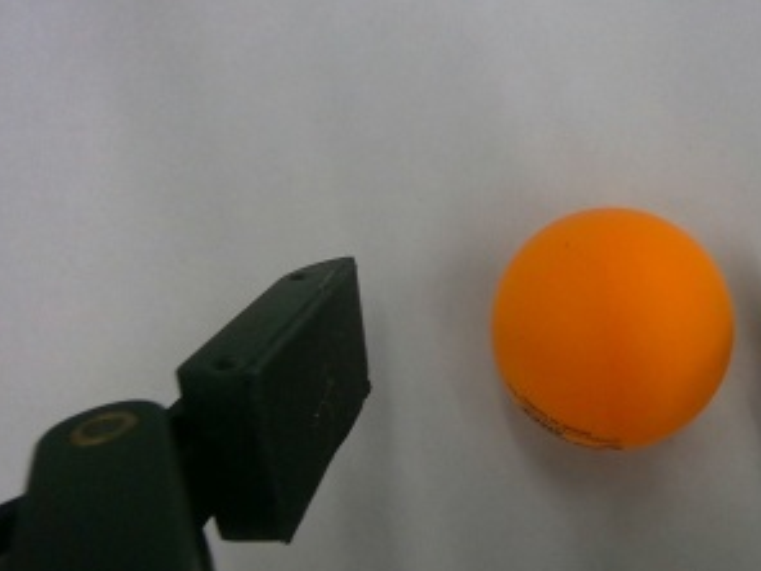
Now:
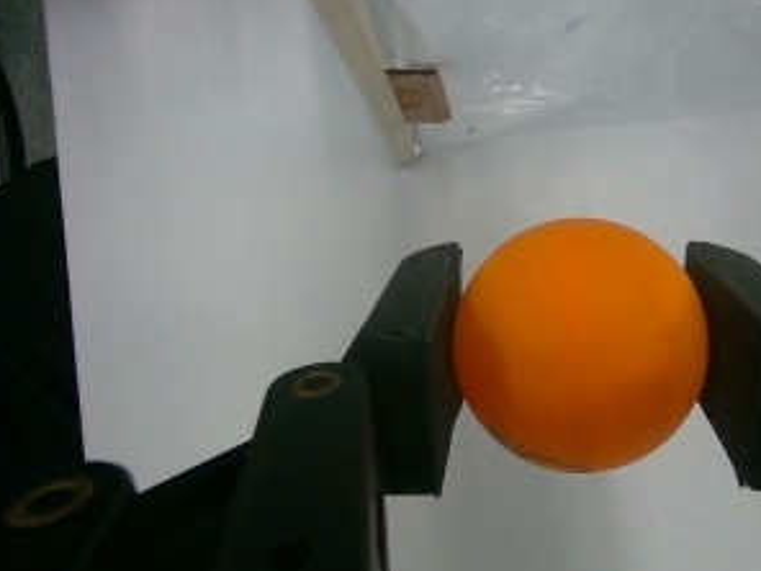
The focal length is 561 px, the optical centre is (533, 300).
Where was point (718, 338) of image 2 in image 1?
on the gripper
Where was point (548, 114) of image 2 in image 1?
out of view
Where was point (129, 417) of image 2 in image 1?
out of view
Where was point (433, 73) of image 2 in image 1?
out of view
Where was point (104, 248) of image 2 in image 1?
out of view
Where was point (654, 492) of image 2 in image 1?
hidden
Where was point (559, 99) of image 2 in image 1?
out of view
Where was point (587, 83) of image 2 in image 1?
out of view
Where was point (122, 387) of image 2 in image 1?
out of view
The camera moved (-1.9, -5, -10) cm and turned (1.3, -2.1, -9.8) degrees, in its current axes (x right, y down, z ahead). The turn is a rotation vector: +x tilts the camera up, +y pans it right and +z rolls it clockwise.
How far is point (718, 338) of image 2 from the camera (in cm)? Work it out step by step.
Same point in image 1: it moves with the camera, so can't triangulate
Depth by eye ≈ 9.2 cm
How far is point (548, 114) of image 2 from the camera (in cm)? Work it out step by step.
Same point in image 1: out of view, so can't triangulate
Depth by eye ≈ 23.4 cm
